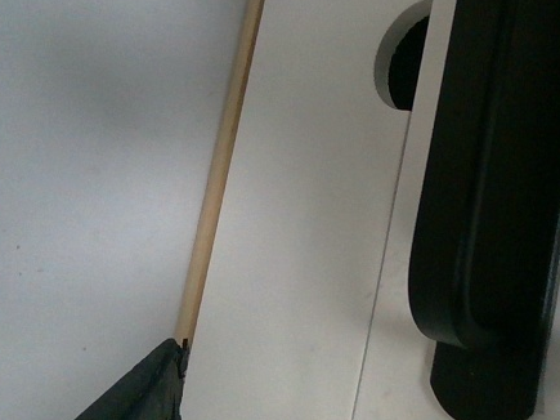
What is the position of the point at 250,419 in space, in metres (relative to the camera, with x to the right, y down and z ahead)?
(-0.012, 0.084, 0.204)

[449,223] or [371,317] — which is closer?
[449,223]

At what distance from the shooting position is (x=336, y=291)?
0.18 metres

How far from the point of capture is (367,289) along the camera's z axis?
0.17 meters

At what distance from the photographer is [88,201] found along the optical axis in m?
0.24

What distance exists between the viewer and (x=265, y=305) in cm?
21.4

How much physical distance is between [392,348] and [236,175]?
130 millimetres

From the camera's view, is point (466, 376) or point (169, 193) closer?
point (466, 376)

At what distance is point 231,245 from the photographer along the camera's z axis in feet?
0.81

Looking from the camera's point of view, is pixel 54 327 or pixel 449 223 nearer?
pixel 449 223

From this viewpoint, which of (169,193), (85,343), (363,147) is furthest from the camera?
(169,193)

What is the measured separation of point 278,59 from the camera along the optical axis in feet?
0.82

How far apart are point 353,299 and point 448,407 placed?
0.05 metres

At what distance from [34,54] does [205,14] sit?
8.8cm

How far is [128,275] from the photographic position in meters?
0.25

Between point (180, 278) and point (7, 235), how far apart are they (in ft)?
0.27

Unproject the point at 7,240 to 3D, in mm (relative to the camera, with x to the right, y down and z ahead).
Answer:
(-110, 13, 219)

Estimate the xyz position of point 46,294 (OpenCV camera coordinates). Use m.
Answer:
(-0.100, 0.037, 0.230)

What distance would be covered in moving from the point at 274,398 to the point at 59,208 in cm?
12.4

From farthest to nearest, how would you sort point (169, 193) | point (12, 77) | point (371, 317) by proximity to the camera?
point (169, 193) → point (12, 77) → point (371, 317)

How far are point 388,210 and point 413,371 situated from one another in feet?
0.17

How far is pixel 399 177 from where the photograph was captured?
0.17 metres

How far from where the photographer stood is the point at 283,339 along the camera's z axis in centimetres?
19.9
